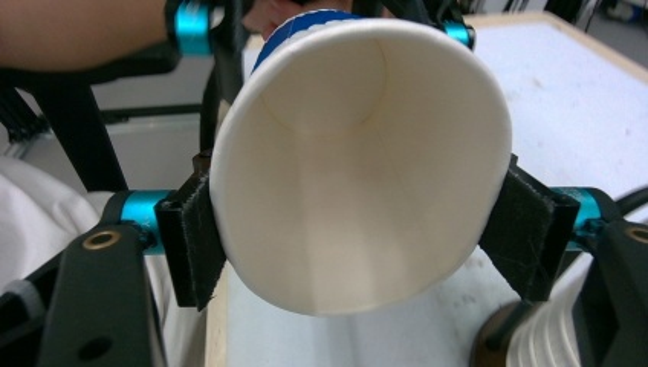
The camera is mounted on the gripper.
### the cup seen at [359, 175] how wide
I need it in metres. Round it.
0.07 metres

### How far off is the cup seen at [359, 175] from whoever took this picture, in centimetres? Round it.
14 centimetres

